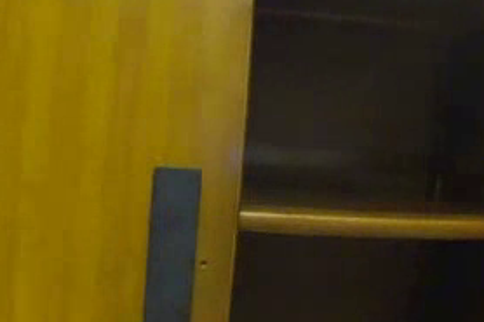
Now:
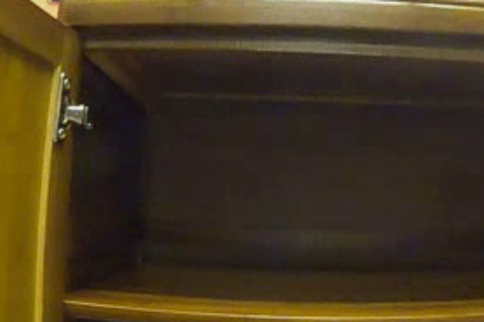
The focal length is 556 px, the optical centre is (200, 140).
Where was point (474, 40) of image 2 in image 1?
out of view
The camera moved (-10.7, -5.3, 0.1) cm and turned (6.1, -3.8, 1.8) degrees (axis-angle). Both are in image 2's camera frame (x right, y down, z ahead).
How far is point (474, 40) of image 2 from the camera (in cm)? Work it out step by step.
Same point in image 1: out of view, so can't triangulate
Depth ≈ 39.6 cm
